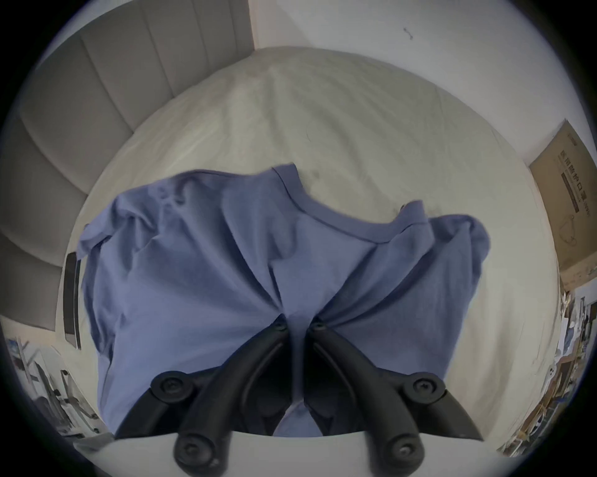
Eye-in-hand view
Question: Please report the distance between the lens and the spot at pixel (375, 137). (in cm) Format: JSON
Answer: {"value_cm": 18.2}

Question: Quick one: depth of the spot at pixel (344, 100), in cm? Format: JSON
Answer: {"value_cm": 21.4}

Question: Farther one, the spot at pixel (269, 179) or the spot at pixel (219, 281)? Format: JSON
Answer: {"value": "spot at pixel (269, 179)"}

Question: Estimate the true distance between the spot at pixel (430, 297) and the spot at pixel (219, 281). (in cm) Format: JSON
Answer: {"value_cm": 17.1}

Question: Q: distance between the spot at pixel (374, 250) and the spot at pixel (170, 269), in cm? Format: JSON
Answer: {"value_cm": 16.6}

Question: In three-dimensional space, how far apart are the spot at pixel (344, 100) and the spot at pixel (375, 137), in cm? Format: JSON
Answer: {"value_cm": 10.0}

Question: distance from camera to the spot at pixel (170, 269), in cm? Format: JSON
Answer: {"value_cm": 12.0}

